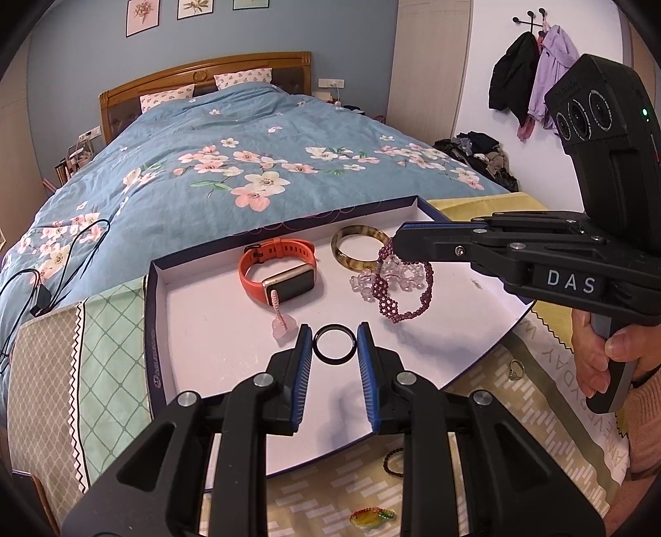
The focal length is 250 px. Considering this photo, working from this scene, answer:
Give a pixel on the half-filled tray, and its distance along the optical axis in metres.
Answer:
[198,314], 0.184 metres

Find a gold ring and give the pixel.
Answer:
(514, 369)

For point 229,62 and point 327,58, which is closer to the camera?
point 229,62

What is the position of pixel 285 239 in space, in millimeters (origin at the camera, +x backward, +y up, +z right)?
(-231, 24, -44)

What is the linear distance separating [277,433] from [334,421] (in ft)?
0.275

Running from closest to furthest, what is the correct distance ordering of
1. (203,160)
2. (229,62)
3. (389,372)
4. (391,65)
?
(389,372), (203,160), (229,62), (391,65)

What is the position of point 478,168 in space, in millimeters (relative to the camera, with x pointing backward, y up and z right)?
(-1304, 604, 897)

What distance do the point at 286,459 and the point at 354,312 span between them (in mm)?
121

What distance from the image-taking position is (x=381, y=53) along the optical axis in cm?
180.2

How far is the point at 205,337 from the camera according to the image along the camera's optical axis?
171 millimetres

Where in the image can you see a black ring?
[334, 344]

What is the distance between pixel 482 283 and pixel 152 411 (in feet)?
0.973

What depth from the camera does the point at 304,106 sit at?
132.7 centimetres

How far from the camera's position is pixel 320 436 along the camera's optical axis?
5.06 inches

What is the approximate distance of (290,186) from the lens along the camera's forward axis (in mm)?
488

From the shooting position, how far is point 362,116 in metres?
1.147

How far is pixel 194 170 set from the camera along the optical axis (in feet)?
1.562

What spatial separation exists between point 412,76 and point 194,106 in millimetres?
1856

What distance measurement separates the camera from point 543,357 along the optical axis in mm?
166

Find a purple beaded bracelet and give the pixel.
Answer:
(403,295)

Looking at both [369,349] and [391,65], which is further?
[391,65]
